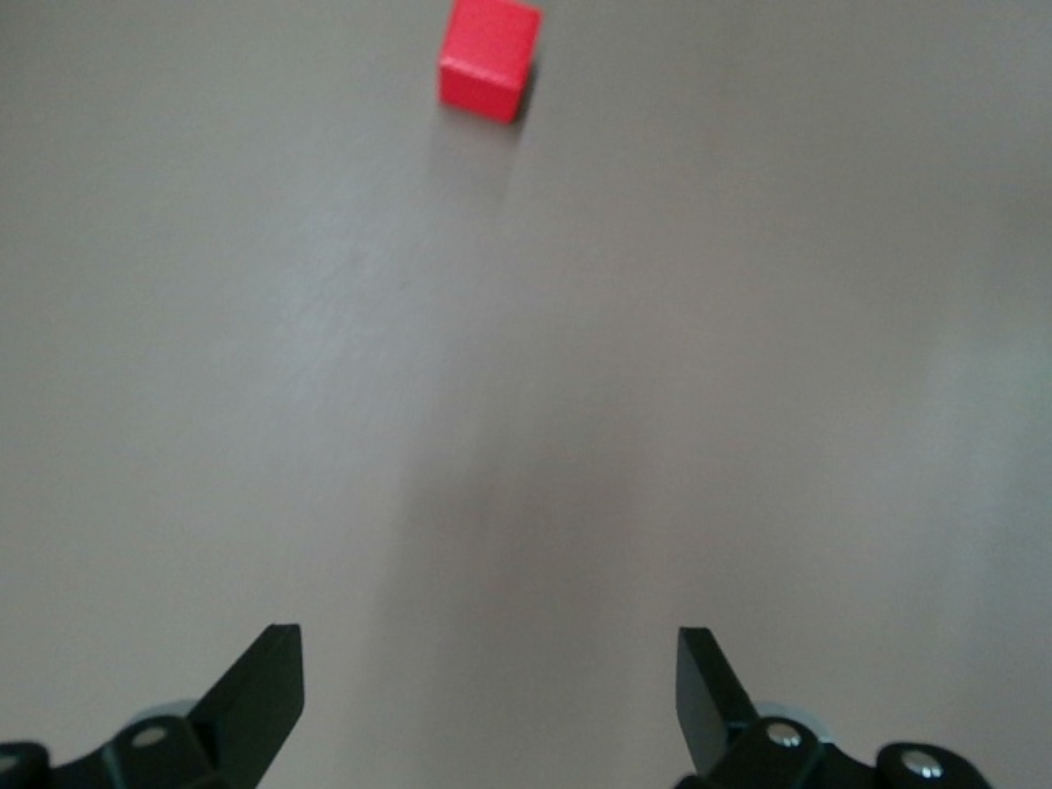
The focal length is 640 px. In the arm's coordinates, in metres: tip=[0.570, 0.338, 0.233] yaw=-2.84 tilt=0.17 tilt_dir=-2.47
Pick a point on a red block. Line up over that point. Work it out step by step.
Red block: pixel (490, 36)
Going straight down, the gripper lands at: (455, 493)
Gap right in the image: about 0.025 m
Gap up in the image: about 0.261 m
Image right, in the arm's axes = (cos(yaw), sin(yaw)) = (cos(-2.84), sin(-2.84)) = (-0.955, -0.297)
Image up, in the arm's axes = (-sin(yaw), cos(yaw)) = (0.297, -0.955)
Move = gap right * image right + gap up * image up = 0.025 * (-0.955, -0.297) + 0.261 * (0.297, -0.955) = (0.054, -0.257) m
Goal = tip + move = (0.570, 0.338) + (0.054, -0.257) = (0.624, 0.081) m
Length of the move = sqrt(0.054^2 + (-0.257)^2) = 0.263 m
Lined up to begin with (within 0.02 m)? 0.263 >= 0.02, so no
